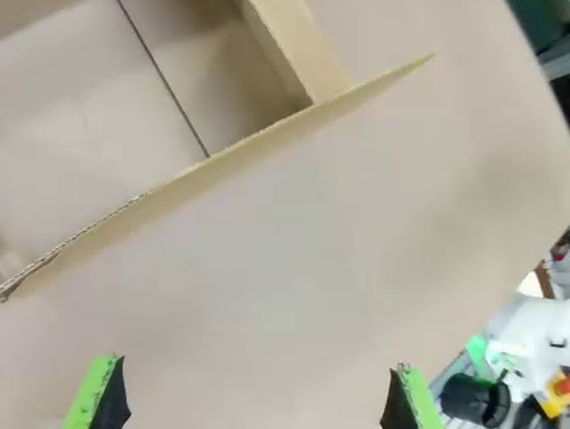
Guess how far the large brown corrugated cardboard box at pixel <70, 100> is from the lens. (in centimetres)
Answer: 45.2 centimetres
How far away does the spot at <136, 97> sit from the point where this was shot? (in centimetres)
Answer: 48.0 centimetres
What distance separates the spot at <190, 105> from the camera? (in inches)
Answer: 19.8 inches
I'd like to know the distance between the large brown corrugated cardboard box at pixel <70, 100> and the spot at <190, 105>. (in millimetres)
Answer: 126 millimetres
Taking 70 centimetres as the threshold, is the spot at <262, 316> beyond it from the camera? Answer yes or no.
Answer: no
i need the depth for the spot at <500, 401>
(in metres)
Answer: 0.734 metres
